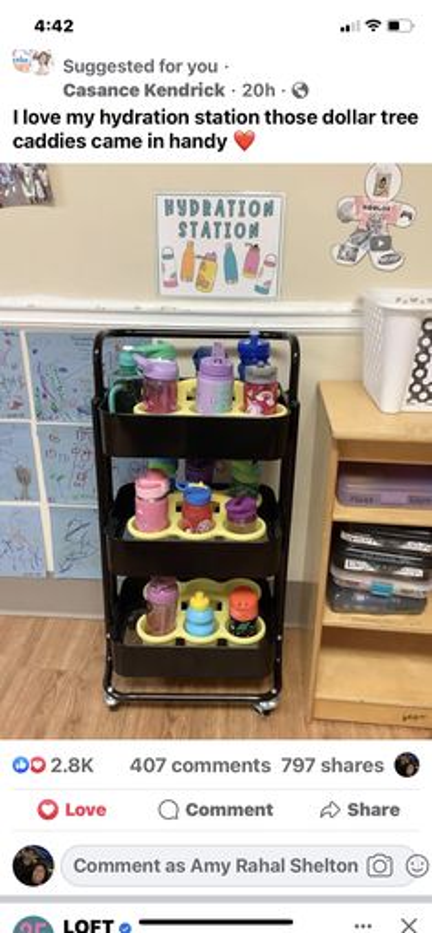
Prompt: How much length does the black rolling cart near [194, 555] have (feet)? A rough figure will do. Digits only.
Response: 3

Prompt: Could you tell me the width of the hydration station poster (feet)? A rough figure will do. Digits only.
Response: 1

